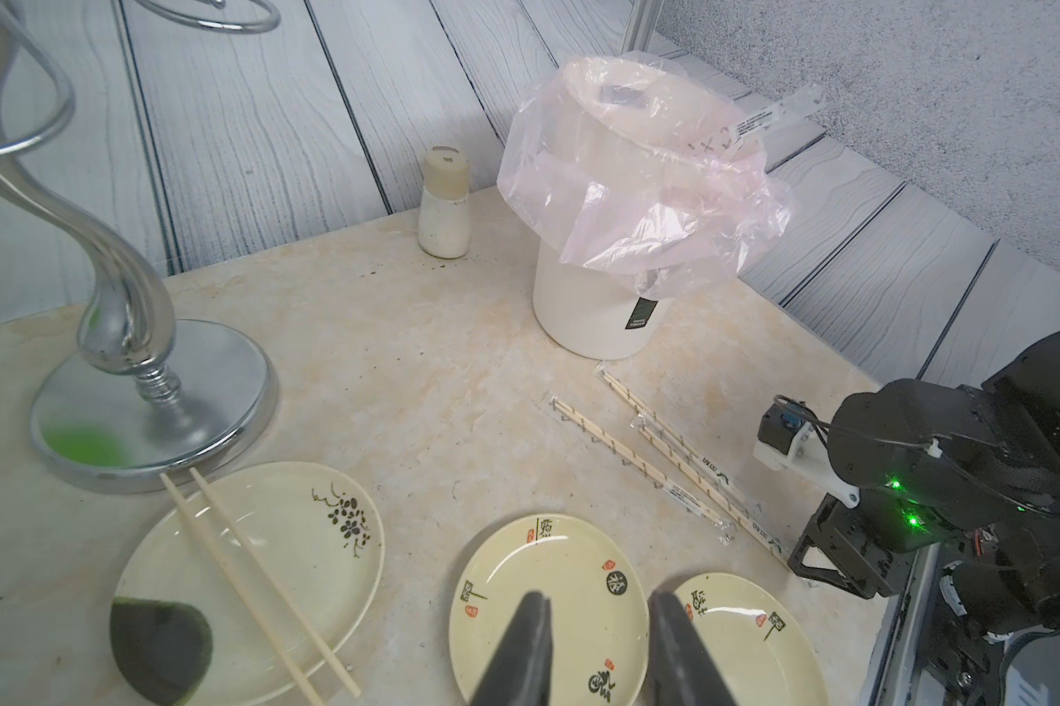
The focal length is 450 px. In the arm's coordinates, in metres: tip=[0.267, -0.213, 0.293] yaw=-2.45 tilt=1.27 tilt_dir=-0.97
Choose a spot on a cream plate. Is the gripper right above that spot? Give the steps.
Cream plate: at (343, 588)
Where the gripper would land: below the picture
Offset right in the picture ≈ -0.104 m
Offset up in the picture ≈ 0.085 m
Picture right, in the arm's axes = (cos(yaw), sin(yaw)) = (cos(-2.45), sin(-2.45)) = (-0.770, -0.638)
Picture up, in the arm's axes = (-sin(yaw), cos(yaw)) = (0.638, -0.770)
Move = offset right × picture right + offset up × picture up = -0.104 × (-0.770, -0.638) + 0.085 × (0.638, -0.770) = (0.134, 0.001) m
Goal = tip + move = (0.267, -0.213) + (0.134, 0.001) = (0.401, -0.212) m
Length of the move = √(0.134² + 0.001²) = 0.134 m
Lined up (within 0.02 m)? 0.134 ≥ 0.02, so no
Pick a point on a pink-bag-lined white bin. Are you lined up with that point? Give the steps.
Pink-bag-lined white bin: at (590, 312)
Where the gripper would land: below the picture
Offset right in the picture ≈ 0.061 m
Offset up in the picture ≈ 0.330 m
Picture right, in the arm's axes = (cos(yaw), sin(yaw)) = (cos(-2.45), sin(-2.45)) = (-0.770, -0.638)
Picture up, in the arm's axes = (-sin(yaw), cos(yaw)) = (0.638, -0.770)
Move = offset right × picture right + offset up × picture up = 0.061 × (-0.770, -0.638) + 0.330 × (0.638, -0.770) = (0.164, -0.293) m
Goal = tip + move = (0.267, -0.213) + (0.164, -0.293) = (0.431, -0.506) m
Length of the move = √(0.164² + (-0.293)²) = 0.336 m
Lined up (within 0.02 m)? 0.336 ≥ 0.02, so no
